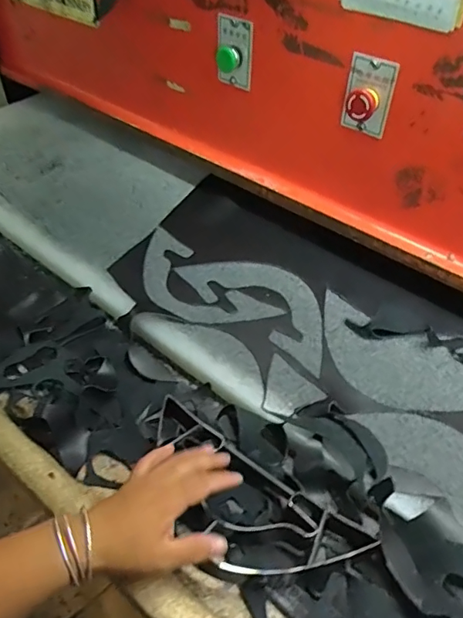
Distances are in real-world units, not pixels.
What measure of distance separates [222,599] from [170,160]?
0.695m

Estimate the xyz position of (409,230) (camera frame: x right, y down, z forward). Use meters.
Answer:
(0.252, -0.111, 0.700)

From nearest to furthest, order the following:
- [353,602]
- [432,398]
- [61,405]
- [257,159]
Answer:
1. [353,602]
2. [61,405]
3. [432,398]
4. [257,159]

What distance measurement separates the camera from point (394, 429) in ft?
1.865

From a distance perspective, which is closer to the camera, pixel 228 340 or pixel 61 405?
pixel 61 405

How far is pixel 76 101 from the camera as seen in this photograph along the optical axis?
0.901 m

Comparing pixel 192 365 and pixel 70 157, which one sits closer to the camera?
pixel 192 365

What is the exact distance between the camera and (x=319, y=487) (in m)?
0.546

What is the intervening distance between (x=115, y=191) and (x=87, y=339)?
1.038 ft

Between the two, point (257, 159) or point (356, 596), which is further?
point (257, 159)

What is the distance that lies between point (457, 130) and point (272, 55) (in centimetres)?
29.8

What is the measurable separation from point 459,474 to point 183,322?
0.373 metres

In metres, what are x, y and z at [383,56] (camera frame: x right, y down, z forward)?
(0.178, -0.294, 0.577)

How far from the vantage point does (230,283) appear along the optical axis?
0.721 m

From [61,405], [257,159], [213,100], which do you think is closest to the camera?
[61,405]

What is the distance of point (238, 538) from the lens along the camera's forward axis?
0.496m

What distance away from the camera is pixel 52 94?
36.97 inches

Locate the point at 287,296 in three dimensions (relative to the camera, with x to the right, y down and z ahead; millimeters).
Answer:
(81, -18, 713)

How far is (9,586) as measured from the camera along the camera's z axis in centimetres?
38.5

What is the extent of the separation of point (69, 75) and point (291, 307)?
0.616m

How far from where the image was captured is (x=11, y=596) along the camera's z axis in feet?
1.263

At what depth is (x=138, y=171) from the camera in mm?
899

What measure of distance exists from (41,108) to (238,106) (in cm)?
37.2
